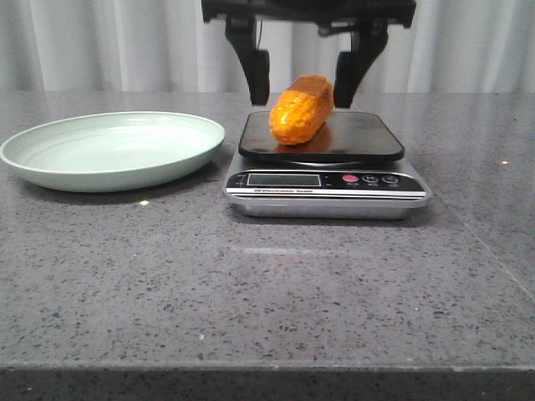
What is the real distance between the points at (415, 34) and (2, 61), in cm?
76.0
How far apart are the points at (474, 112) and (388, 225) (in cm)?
62.7
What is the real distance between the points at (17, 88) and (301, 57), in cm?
55.8
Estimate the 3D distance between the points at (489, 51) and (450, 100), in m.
0.114
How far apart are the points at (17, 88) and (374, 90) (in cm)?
70.1
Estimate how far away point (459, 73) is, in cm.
81.2
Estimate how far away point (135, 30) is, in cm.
73.1
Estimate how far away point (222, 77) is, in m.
0.779
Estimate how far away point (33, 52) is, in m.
0.830
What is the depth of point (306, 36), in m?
0.803
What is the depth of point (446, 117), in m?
0.849
